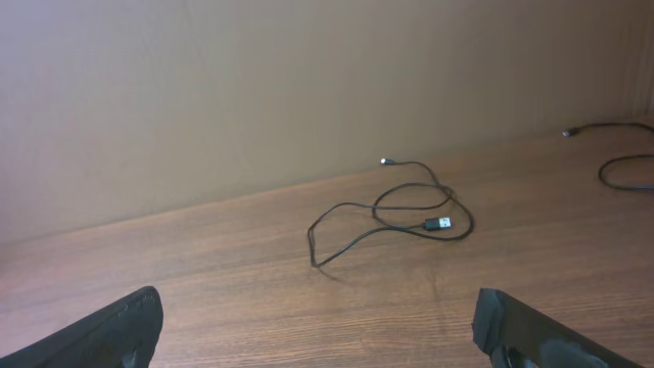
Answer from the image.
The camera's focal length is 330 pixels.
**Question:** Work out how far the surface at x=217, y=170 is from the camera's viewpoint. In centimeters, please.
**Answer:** Roughly 66.2 centimeters.

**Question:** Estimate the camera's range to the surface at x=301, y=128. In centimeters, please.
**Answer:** 61.6 centimeters, roughly.

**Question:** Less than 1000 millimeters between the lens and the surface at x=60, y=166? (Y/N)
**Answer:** Y

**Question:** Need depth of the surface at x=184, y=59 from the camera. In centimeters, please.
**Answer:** That's 57.1 centimeters.

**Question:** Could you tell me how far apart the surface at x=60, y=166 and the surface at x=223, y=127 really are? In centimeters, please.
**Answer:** Somewhere around 36.0 centimeters.

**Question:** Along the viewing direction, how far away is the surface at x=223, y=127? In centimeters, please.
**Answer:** Close to 62.2 centimeters.

